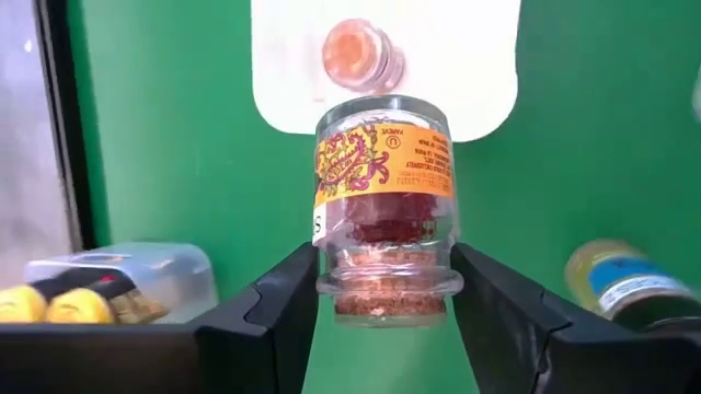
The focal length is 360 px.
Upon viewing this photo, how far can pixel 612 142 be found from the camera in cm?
21.7

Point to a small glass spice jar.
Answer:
(382, 208)

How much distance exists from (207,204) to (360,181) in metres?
0.275

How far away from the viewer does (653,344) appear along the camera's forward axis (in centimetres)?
4.1

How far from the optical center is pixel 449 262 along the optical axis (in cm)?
10.1

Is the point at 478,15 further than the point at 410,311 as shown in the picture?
Yes

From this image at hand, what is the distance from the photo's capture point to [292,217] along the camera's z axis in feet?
0.994

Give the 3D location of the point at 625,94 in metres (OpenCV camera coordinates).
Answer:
(0.163, -0.064, 0.210)

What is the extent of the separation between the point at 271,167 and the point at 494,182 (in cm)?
17.7

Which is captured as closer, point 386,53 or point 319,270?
point 319,270

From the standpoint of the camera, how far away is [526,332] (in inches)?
2.59

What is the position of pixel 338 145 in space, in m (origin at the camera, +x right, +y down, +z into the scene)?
(-0.004, -0.016, 0.100)

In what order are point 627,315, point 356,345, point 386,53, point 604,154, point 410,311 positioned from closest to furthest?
point 410,311 < point 627,315 < point 386,53 < point 604,154 < point 356,345

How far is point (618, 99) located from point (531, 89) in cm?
4.9

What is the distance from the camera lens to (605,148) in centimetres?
21.9

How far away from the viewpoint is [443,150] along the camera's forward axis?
0.334 ft

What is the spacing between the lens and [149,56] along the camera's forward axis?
0.322 m

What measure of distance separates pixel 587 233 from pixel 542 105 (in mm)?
89
